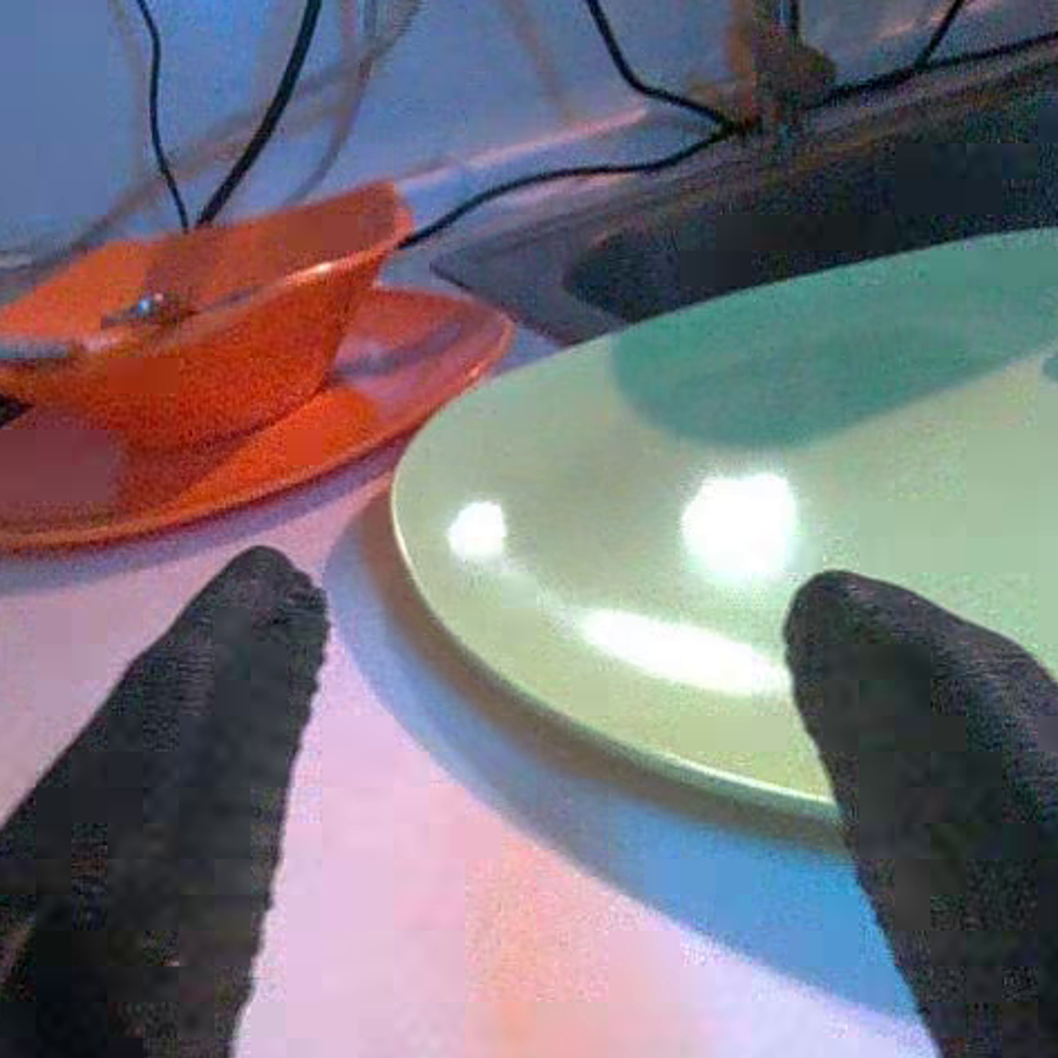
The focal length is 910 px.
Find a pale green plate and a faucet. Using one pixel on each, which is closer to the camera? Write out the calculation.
Pale green plate: pixel (945, 423), depth ≈ 23.6 cm
Faucet: pixel (795, 77), depth ≈ 55.5 cm
Compare the depths: 23.6 < 55.5
Closer: pale green plate
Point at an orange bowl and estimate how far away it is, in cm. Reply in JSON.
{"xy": [224, 370], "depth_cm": 31.5}
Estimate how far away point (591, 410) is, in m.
0.273
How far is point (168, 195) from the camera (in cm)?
50.3
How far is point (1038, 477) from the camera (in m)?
0.209
